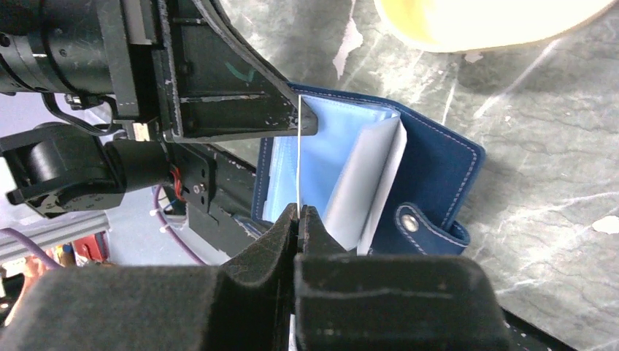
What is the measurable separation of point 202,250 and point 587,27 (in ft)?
1.367

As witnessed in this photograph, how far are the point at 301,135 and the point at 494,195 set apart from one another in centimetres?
12.0

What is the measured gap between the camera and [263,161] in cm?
22.5

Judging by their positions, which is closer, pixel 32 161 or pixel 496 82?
pixel 496 82

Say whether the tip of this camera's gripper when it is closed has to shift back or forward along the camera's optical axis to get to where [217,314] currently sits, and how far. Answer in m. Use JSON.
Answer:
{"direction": "back", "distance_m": 0.112}

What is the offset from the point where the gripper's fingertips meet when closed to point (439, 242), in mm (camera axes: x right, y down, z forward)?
(73, 18, 22)

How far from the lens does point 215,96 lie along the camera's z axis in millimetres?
177

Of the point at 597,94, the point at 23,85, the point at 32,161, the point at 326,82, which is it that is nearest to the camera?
the point at 597,94

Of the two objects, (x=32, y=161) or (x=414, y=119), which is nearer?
(x=414, y=119)

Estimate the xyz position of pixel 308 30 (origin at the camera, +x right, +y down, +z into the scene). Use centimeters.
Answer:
(-0.5, -10.7, 23.5)

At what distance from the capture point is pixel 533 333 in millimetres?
186

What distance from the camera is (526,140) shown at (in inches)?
6.50

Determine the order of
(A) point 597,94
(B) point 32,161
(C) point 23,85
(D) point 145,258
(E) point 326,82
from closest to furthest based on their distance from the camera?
(A) point 597,94, (C) point 23,85, (E) point 326,82, (B) point 32,161, (D) point 145,258

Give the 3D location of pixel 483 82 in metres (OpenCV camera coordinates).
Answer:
(0.092, -0.049, 0.171)

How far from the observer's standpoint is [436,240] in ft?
0.566

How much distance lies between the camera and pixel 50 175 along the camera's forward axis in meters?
0.285

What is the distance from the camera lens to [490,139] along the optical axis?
0.576 feet

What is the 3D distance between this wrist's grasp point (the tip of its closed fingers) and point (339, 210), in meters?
0.024

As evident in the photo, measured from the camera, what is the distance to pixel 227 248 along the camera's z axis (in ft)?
1.208

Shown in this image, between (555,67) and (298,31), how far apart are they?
168 mm

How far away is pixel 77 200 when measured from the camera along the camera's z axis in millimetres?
301

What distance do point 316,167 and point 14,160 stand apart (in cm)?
27.9

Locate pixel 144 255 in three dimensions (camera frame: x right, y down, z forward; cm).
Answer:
(-30.2, 14.4, 55.8)

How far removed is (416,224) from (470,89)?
0.081 metres

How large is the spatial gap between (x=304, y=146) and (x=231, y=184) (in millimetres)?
157

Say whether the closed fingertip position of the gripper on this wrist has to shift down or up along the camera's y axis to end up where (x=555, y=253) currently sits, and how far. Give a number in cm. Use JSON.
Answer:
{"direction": "down", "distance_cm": 2.4}
